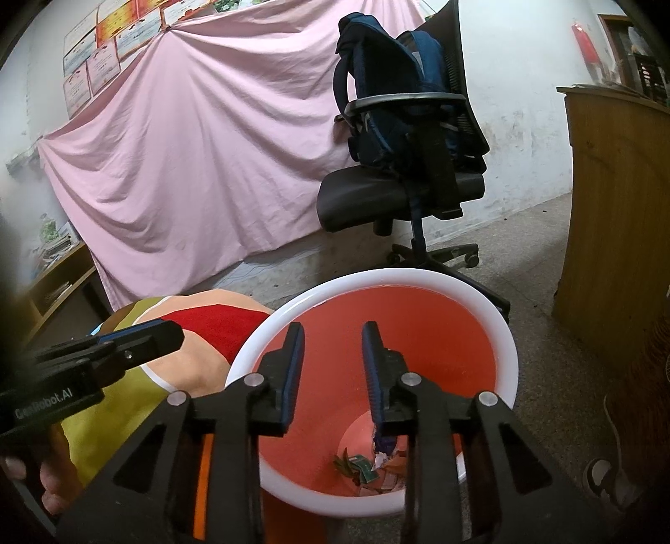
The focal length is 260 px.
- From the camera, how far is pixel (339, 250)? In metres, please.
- Roughly 1.161 m.
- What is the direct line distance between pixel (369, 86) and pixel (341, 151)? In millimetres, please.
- About 471 mm.
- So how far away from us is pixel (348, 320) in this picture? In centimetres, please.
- 32.7 cm.
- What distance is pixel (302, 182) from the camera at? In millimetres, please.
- Maybe 976 mm.
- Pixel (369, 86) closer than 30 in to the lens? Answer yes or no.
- yes
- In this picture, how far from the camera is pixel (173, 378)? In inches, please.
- Estimated at 7.6 in.
